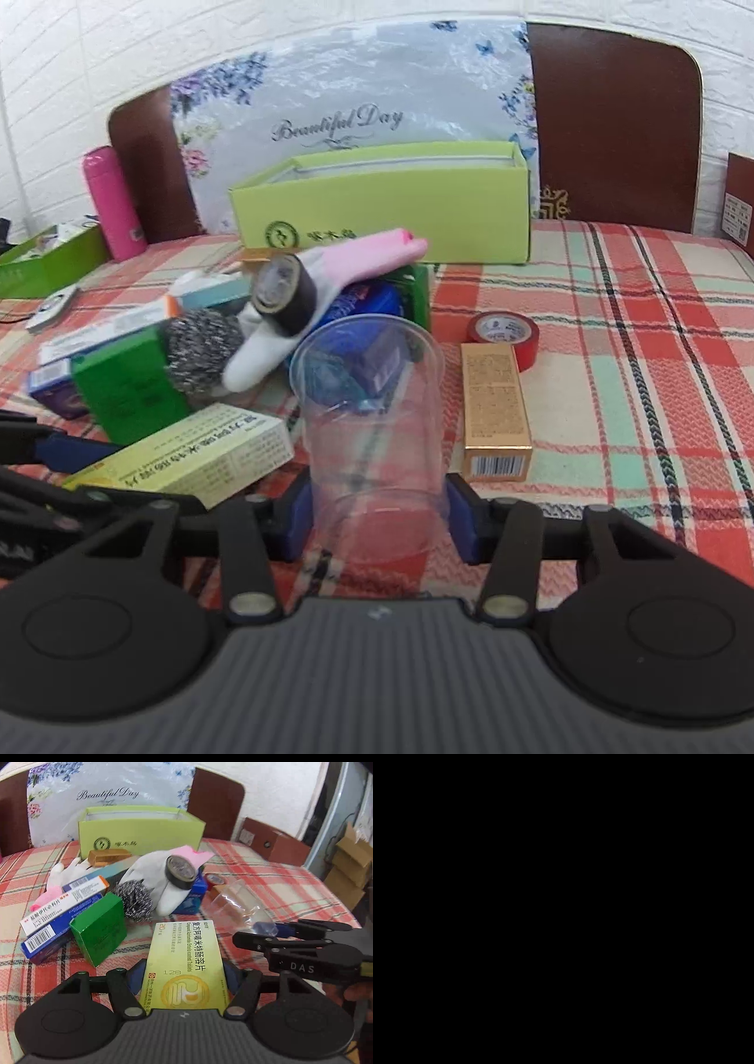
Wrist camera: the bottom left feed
breadth of the steel scourer at pixel (135, 899) - 3.5 cm
the black tape roll at pixel (180, 873) grasp width - 4.0 cm
3D distance between the yellow-green medicine box at pixel (186, 959) and the green box at pixel (100, 931) - 9.0 cm
farther of the black tape roll at pixel (180, 873) and the yellow-green medicine box at pixel (186, 959) - the black tape roll
